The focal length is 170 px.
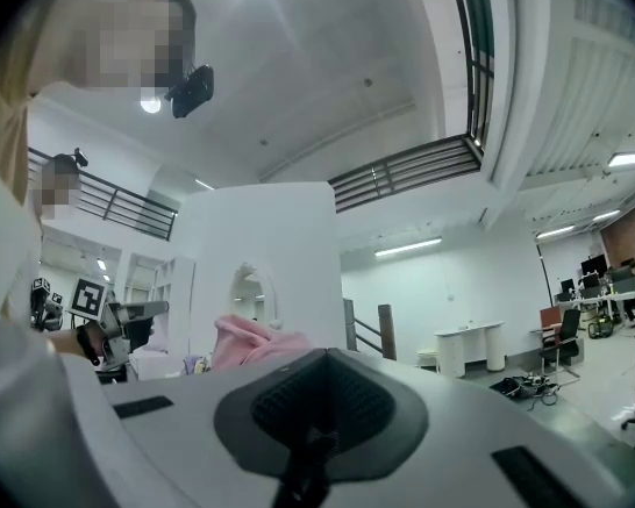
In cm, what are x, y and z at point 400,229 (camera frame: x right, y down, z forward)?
(147.0, -44.5, 290.5)

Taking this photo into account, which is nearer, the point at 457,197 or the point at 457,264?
the point at 457,197

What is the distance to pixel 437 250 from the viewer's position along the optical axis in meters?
3.03

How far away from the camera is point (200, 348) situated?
155.9cm

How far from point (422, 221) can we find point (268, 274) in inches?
100.08

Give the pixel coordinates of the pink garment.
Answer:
[251, 341]

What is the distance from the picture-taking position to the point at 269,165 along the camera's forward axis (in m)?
5.91

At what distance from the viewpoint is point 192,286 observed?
195.3cm

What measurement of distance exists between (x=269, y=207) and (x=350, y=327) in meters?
1.10

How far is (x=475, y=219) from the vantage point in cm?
260.9

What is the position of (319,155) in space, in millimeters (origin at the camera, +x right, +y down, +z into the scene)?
(23, -3327, 5503)

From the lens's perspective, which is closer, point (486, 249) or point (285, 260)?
point (285, 260)

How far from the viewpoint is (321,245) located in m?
1.06

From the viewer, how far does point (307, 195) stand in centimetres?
122.0

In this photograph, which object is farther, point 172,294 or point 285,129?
point 285,129

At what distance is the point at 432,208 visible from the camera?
2333mm

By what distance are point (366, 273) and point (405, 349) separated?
68.80 inches

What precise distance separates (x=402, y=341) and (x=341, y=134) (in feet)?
18.61
